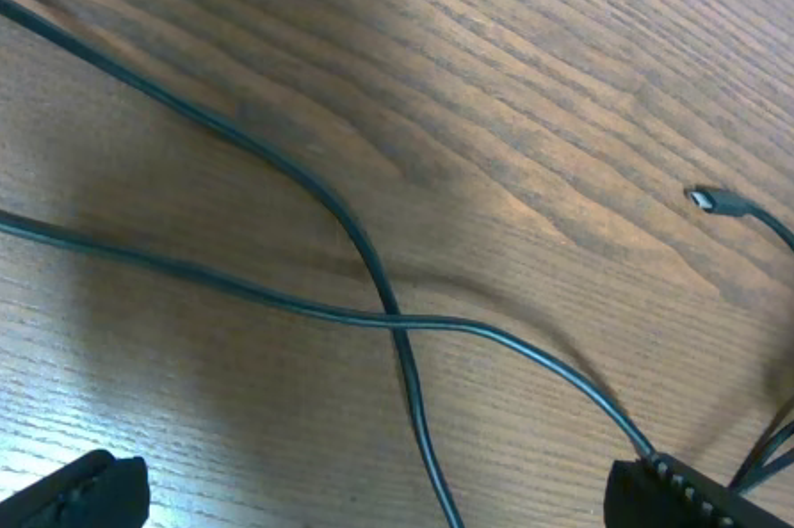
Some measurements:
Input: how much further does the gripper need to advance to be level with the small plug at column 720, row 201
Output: 17.9 cm
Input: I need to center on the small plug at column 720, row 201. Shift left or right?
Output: right
